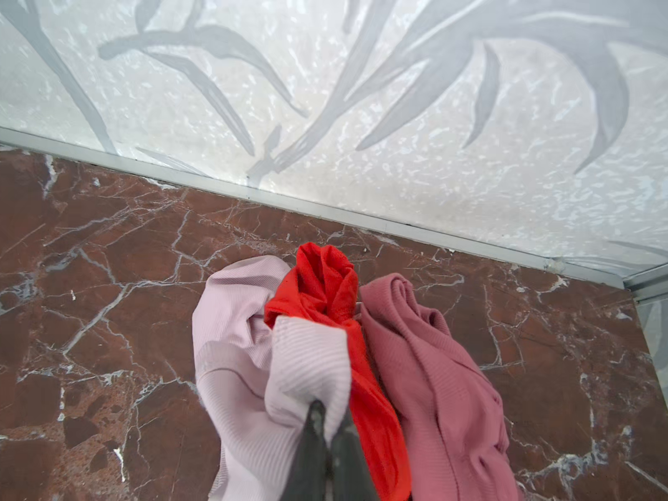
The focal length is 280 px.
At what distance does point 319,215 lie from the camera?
0.394m

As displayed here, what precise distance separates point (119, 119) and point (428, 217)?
1.406ft

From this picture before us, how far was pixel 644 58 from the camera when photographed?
0.224m

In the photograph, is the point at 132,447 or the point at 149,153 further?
the point at 149,153

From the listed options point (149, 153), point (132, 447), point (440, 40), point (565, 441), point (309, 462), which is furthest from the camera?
point (149, 153)

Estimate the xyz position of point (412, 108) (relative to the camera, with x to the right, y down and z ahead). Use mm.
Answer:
(77, -131, 283)

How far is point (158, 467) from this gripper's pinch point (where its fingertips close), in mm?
259

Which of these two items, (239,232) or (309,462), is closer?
(309,462)

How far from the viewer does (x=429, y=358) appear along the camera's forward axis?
218 millimetres

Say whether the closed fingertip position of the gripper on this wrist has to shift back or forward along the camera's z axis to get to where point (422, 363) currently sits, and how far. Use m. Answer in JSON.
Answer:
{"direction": "forward", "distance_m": 0.125}

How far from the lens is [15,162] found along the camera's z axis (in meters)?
0.348

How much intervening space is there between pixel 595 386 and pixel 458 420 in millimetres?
289

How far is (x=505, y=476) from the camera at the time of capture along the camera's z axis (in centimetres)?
18.8

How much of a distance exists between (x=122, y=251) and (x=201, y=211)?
9.9cm

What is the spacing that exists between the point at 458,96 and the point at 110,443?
44.0 cm

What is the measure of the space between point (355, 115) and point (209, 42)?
0.492 feet

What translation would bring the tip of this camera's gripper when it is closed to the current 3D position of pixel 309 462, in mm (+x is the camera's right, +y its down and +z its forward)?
(-2, -4, -27)

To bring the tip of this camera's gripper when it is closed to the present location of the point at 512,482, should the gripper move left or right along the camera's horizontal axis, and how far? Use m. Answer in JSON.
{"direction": "right", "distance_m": 0.121}

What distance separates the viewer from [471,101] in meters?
0.270

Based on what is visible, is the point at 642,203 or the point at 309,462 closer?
the point at 309,462

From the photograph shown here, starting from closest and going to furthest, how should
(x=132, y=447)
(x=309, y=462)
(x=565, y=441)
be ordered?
1. (x=309, y=462)
2. (x=132, y=447)
3. (x=565, y=441)

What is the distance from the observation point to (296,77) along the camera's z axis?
0.273 meters

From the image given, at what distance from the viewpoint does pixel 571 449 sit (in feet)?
1.051

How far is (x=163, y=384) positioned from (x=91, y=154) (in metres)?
0.315

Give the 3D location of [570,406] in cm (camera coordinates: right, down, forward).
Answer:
(27.8, 17.1, 34.0)

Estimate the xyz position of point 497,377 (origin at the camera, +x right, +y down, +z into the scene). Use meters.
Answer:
(0.193, 0.140, 0.339)

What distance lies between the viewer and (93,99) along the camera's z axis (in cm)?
32.6
